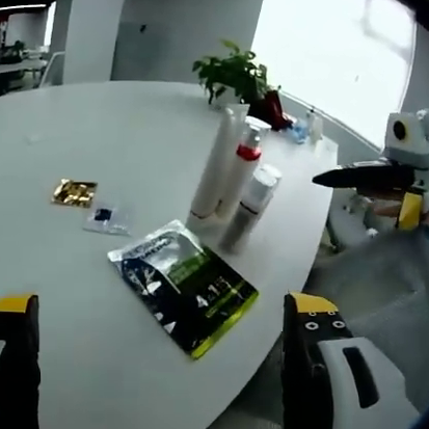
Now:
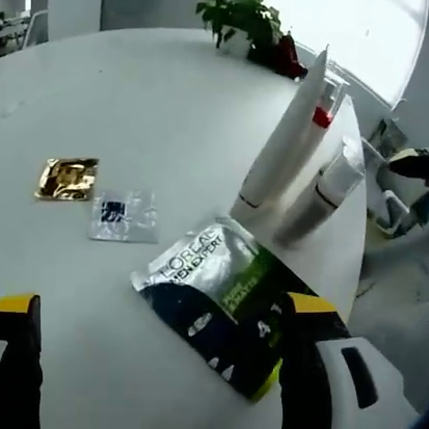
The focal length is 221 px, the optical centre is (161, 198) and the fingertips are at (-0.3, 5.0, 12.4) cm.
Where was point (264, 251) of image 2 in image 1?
[206, 249]
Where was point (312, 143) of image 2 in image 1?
[241, 172]
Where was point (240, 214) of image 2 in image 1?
[193, 225]
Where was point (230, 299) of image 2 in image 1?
[175, 275]
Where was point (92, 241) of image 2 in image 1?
[86, 231]
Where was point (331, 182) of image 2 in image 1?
[250, 194]
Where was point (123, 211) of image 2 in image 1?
[110, 215]
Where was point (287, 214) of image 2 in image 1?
[228, 225]
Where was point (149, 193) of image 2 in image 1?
[129, 206]
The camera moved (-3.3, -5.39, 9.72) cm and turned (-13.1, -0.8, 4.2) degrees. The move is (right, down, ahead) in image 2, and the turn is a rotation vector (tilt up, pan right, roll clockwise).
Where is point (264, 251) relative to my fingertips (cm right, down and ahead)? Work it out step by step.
Same point in image 1: (206, 249)
Lens distortion: large, but it mostly cancels out here
Without the rotation = (206, 249) rotated by (13.1, 0.8, -4.2) degrees = (210, 194)
Disparity in y = 194 - 251 = -57 px
Pixels from centre = 194 - 198 = -4 px
Depth = (focal length * move down - pixels from centre * move ahead) / disparity = (221 * (-5.39) - (-4) * 9.72) / (-57) = (-1191.19 - (-38.88)) / (-57) = -1152.31 / (-57) = 20.2 cm
Right of the camera ~ 10.5 cm
Down from the camera ~ 5.5 cm
From the fingertips = (right, down, depth) - fingertips = (10.5, 5.5, 20.2) - (-0.3, 5.0, 12.4) = (10.8, 0.5, 7.8) cm
Is that point where the fingertips would close? no
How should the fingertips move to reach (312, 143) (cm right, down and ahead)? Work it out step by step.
Same point in image 1: (241, 172)
Lens distortion: too large to triangulate
Depth ~ 16.4 cm
Right of the camera ~ 13.9 cm
Down from the camera ~ -5.0 cm
From the fingertips = (right, down, depth) - fingertips = (13.9, -5.0, 16.4) - (-0.3, 5.0, 12.4) = (14.2, -10.0, 4.0) cm
Is that point where the fingertips would close? no
